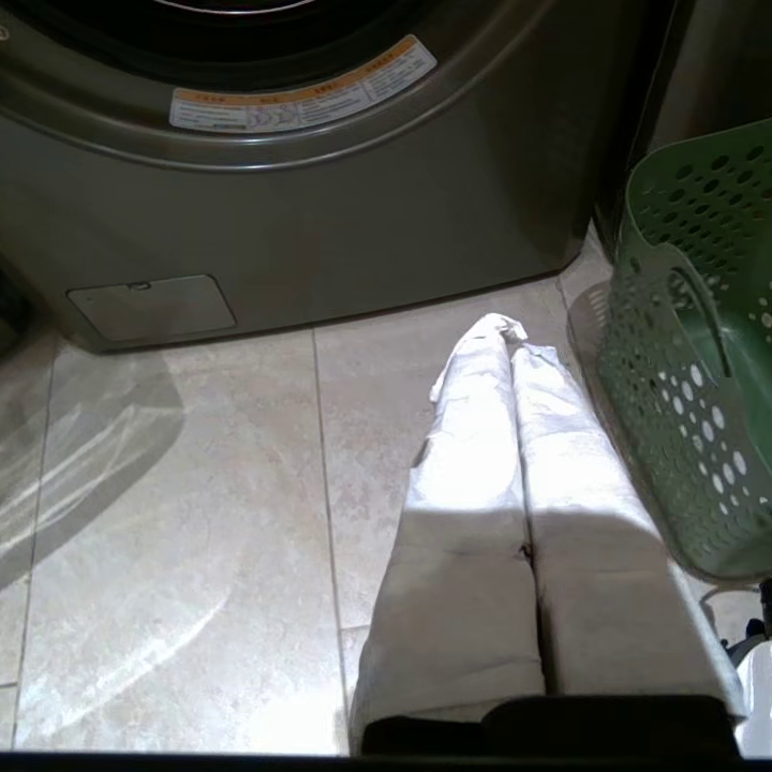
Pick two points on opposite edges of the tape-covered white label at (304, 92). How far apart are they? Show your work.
True span ≈ 24.7 cm
Endpoints: (171, 123), (435, 63)
Span in the image = sqrt((435 - 171)^2 + (123 - 63)^2) = 271 px
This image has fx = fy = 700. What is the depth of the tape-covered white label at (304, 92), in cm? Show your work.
Distance from the camera = focal length * true span / span in the image = 700 * 24.7 / 271 = 63.8 cm
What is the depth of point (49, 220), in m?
0.669
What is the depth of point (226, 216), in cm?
70.4
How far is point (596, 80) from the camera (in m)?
0.660
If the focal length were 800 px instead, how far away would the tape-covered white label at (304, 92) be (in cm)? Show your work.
Distance from the camera = focal length * true span / span in the image = 800 * 24.7 / 271 = 72.9 cm
